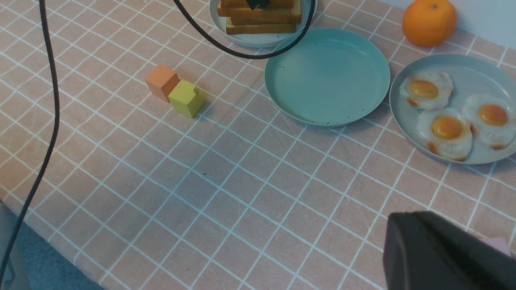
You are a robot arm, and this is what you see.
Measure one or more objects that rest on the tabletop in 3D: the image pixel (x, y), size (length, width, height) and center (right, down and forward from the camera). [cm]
- yellow cube: [186, 98], [3.8, 3.7, 3.5], [-10.5, -6.6, 55.0] cm
- orange cube: [162, 80], [4.0, 3.6, 4.1], [-14.2, -9.0, 56.4] cm

